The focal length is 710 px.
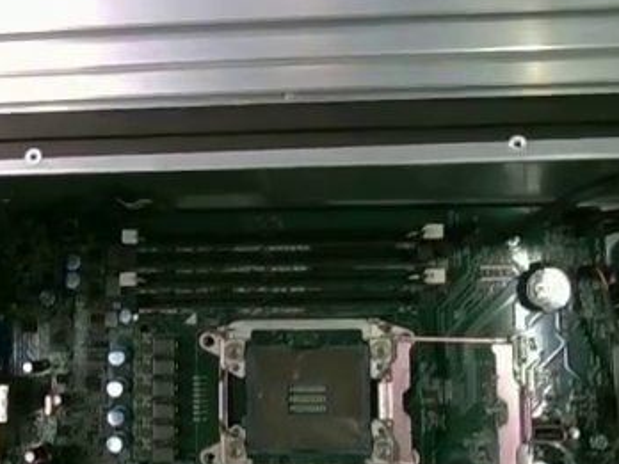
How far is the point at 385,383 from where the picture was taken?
33.3 centimetres

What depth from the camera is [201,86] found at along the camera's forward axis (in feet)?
1.218

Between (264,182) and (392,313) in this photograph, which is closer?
(264,182)

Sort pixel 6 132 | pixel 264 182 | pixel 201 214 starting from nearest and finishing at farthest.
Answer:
pixel 6 132
pixel 264 182
pixel 201 214

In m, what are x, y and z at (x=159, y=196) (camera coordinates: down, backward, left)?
(-0.015, -0.288, 0.062)

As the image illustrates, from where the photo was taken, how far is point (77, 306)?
334 millimetres

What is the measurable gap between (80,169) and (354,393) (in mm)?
189

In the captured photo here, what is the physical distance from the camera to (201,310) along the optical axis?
336mm

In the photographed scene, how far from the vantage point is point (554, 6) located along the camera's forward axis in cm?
38.5

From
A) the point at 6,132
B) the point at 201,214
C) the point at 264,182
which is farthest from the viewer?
the point at 201,214

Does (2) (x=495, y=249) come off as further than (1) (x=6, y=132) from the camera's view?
Yes

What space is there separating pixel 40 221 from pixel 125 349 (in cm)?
7.7

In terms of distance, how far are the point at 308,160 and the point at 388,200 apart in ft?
0.372

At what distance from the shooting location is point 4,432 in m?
0.319

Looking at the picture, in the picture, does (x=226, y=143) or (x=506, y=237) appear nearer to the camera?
(x=226, y=143)

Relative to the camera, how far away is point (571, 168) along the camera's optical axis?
215 mm

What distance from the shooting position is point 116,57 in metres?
0.370

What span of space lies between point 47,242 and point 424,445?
8.10 inches

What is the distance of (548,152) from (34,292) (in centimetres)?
24.7

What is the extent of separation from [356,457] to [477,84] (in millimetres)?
200

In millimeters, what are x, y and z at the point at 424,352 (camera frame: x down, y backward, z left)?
(57, -338, -53)

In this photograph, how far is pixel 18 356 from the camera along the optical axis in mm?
331

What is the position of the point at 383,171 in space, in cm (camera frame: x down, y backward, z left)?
(-1.8, -21.2, -2.1)
